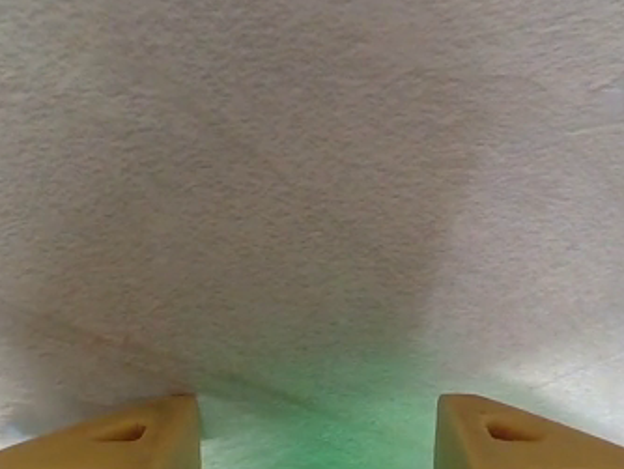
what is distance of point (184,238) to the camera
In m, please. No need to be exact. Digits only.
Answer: 0.07
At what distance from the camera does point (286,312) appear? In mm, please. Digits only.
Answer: 85
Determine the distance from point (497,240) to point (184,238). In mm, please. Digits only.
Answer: 35
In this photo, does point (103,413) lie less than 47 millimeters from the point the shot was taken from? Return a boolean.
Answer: false
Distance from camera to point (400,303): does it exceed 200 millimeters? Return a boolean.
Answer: false
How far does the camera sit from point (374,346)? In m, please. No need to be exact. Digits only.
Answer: 0.09
